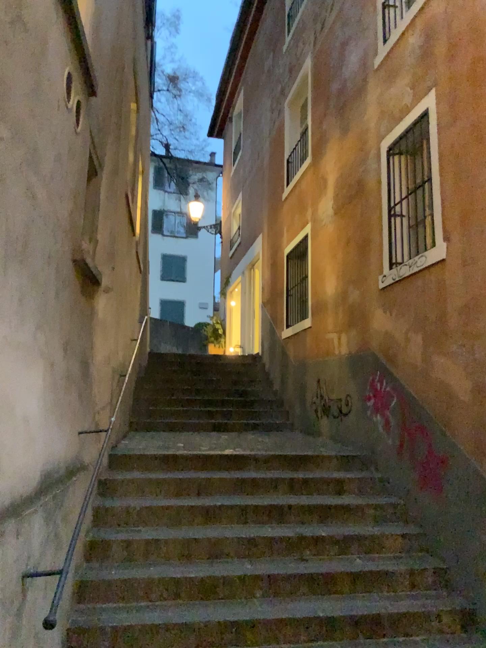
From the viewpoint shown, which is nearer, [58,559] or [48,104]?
[58,559]

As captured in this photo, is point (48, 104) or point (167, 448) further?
point (167, 448)

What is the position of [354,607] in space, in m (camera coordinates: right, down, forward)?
(0.70, 1.82, 3.35)

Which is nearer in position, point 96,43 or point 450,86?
point 96,43

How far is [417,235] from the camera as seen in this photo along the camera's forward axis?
14.7ft

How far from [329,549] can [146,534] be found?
1.32 m

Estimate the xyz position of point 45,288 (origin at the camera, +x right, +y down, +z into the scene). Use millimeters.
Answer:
(-1136, -165, 3094)

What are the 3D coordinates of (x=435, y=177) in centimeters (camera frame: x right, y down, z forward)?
(154, -111, 426)

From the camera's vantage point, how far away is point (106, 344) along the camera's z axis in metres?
4.84

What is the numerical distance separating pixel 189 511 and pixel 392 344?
2292 millimetres

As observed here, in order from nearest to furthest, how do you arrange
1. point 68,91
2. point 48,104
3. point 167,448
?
point 48,104 < point 68,91 < point 167,448

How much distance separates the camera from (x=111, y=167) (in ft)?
16.3

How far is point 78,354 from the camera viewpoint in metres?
4.08

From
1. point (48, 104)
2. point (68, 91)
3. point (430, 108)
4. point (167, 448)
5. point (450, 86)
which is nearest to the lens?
point (48, 104)

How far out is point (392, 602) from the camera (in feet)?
11.3

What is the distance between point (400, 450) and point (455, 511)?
33.0 inches

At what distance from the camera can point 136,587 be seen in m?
3.43

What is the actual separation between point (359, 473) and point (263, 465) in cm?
88

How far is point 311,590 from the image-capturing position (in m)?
3.57

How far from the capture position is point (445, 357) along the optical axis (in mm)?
3994

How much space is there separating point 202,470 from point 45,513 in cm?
203

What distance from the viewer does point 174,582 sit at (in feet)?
11.4

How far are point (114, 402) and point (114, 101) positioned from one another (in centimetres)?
266
